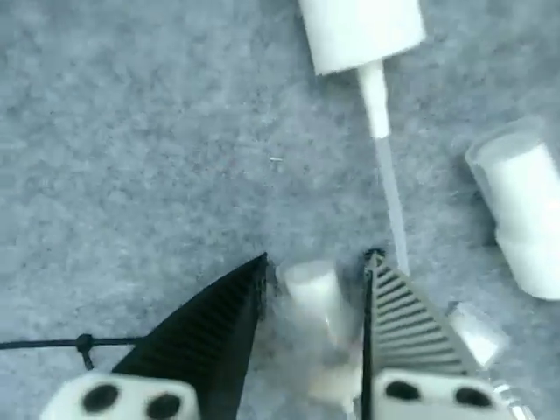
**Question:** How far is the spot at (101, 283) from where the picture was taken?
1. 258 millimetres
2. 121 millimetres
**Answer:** 2. 121 millimetres

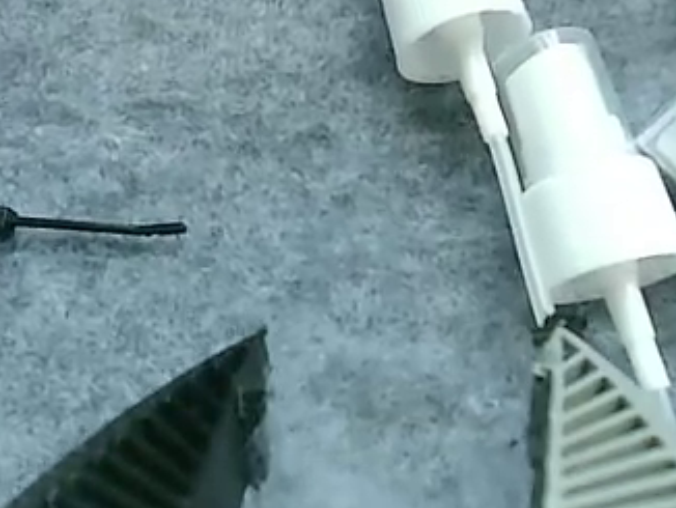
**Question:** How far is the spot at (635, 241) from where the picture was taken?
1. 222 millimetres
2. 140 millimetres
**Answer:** 2. 140 millimetres

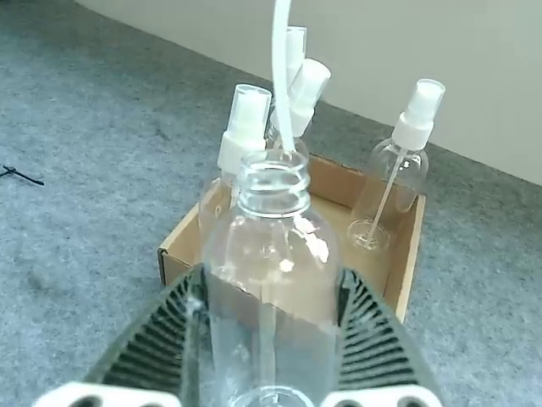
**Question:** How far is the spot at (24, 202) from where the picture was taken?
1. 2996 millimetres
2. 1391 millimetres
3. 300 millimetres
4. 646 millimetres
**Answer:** 3. 300 millimetres

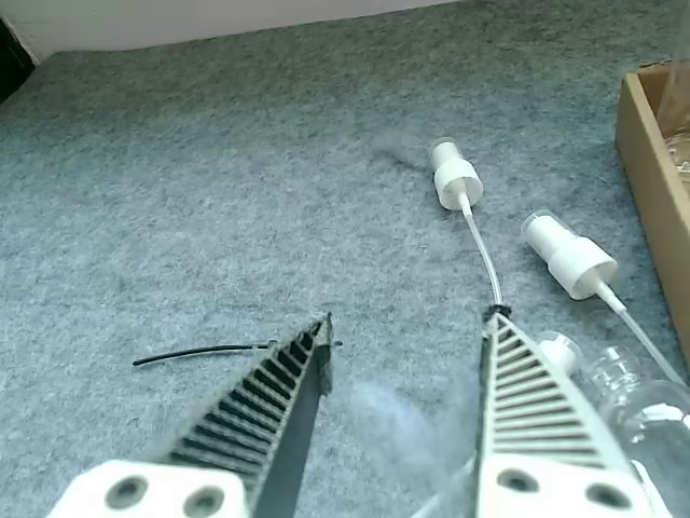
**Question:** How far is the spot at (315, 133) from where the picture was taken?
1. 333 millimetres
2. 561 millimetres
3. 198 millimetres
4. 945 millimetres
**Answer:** 1. 333 millimetres

